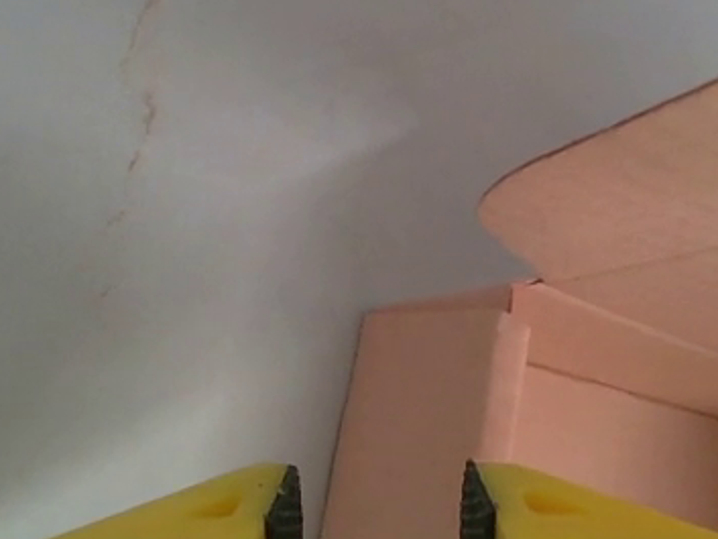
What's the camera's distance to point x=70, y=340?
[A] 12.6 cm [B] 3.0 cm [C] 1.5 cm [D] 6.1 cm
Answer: [A]
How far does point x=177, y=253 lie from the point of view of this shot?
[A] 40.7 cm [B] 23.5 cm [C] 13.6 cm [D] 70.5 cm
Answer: [C]
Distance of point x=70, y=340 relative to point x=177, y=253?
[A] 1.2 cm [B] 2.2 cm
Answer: [B]
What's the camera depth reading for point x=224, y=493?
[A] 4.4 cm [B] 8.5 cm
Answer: [B]
